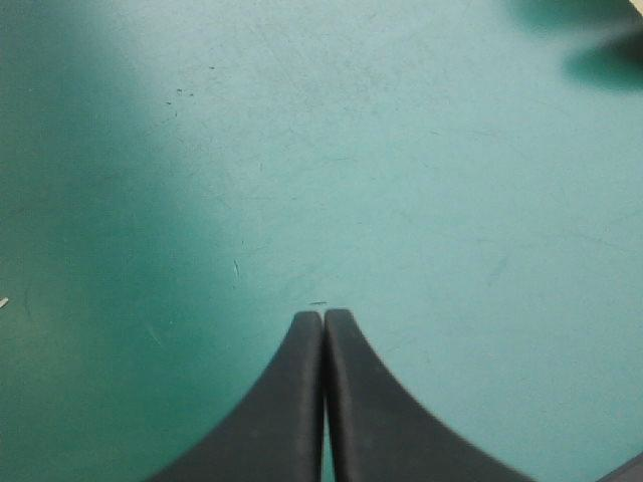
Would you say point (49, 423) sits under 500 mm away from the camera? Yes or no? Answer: yes
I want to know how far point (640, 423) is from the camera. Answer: 22.6 cm
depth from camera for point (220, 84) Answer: 34.9 cm
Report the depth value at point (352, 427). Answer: 7.1 cm
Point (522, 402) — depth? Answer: 23.4 cm
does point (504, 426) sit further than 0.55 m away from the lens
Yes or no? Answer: no
